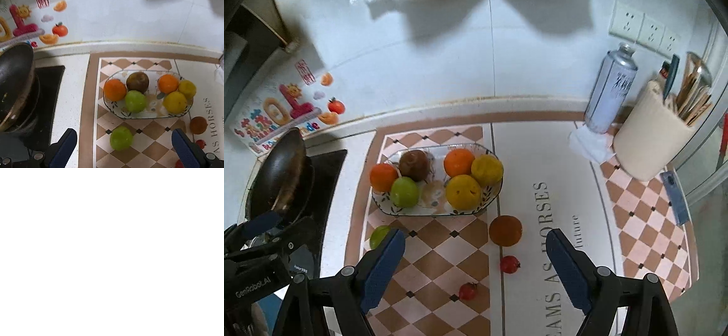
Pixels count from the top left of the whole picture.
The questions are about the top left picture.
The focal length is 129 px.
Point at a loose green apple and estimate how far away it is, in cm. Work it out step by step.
Location: (120, 138)
Endpoints: (110, 145), (131, 132)
Span in pixels = sqrt((131 - 110)^2 + (145 - 132)^2) = 25 px
Real span ≈ 6.0 cm
Depth = focal length * real span / span in pixels = 129 * 6.0 / 25 = 31.0 cm
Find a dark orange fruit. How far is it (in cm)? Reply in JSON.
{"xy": [198, 125], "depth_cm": 31.3}
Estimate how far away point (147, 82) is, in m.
0.36
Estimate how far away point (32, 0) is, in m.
0.25
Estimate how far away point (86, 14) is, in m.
0.35
